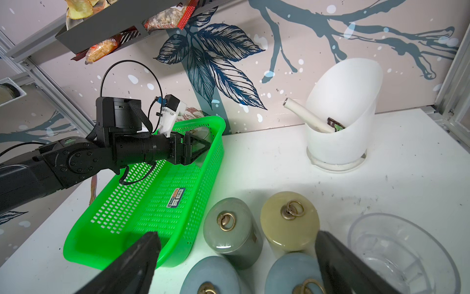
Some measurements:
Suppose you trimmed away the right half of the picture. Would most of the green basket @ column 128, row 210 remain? Yes.
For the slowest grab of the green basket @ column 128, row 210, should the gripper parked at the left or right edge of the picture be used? Right.
